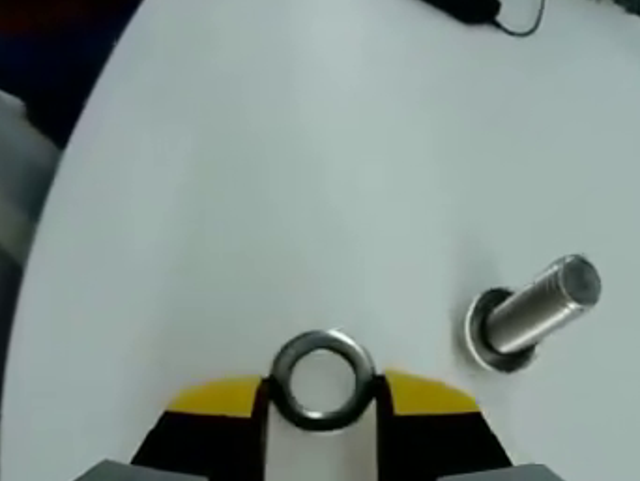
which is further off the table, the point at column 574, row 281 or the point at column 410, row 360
The point at column 574, row 281.
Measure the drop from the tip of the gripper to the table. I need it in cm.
2.2 cm.
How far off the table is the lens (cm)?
16.0 cm.
